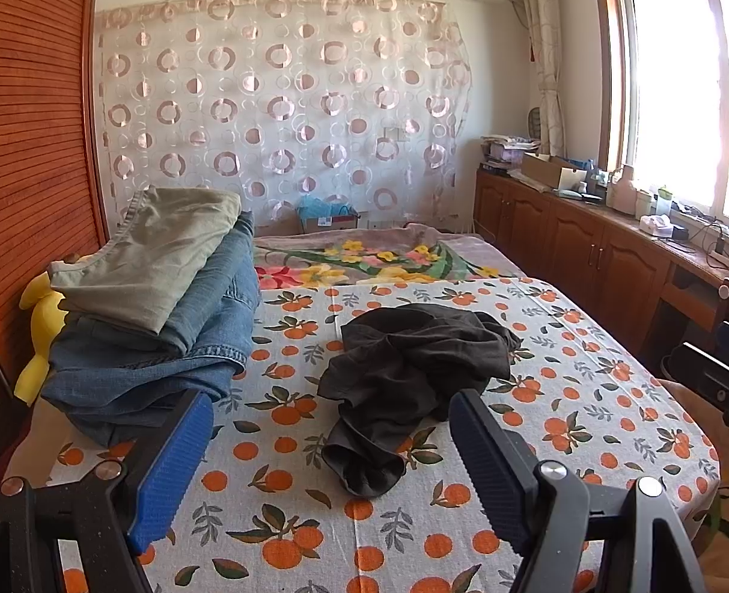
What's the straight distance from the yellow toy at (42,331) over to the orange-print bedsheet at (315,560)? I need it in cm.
They're about 68.5 cm apart.
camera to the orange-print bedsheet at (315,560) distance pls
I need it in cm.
Depth: 18.9 cm.
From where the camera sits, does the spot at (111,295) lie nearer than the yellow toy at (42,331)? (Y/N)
Y.
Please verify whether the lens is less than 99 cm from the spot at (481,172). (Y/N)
N.
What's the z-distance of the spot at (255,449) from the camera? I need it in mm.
Roughly 266 mm from the viewpoint.
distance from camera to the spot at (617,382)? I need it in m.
0.351 m or so.
